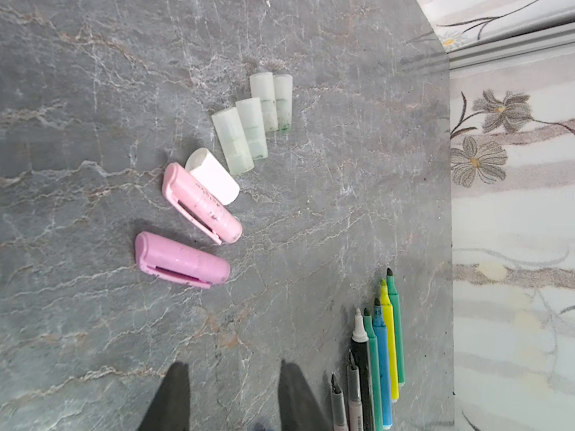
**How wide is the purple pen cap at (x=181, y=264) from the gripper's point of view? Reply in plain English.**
The purple pen cap at (x=181, y=264) is roughly 0.7 inches across.

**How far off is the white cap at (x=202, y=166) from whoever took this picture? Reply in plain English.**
The depth at the white cap at (x=202, y=166) is 7.2 inches.

